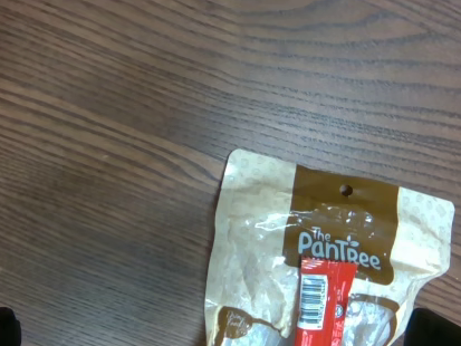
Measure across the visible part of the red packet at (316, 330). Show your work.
Actual span ≈ 2.8 cm
Opposite edges: (297, 328), (342, 334)
Span in pixels = √((342 − 297)² + (334 − 328)²) = 45 px
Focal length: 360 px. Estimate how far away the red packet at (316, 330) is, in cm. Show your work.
Depth = focal length × actual span / span in pixels = 360 × 2.8 / 45 = 22.4 cm
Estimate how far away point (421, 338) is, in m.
0.081
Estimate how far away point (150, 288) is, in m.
0.243
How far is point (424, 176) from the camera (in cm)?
23.8
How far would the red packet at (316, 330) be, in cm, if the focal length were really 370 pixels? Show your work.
Depth = focal length × actual span / span in pixels = 370 × 2.8 / 45 = 23.0 cm
